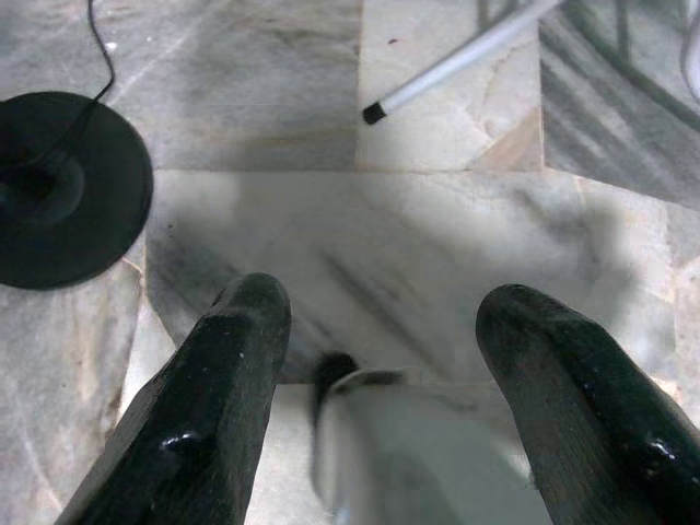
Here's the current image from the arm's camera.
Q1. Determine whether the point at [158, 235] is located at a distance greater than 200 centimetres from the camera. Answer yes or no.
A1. No

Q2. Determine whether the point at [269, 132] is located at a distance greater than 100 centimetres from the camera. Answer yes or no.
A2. No

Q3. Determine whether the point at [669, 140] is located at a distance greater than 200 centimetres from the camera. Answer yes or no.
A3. No

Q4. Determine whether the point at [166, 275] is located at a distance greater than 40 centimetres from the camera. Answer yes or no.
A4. Yes

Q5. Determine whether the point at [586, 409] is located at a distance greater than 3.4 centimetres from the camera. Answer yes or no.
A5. Yes

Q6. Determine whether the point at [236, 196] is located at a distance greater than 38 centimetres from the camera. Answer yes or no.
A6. Yes

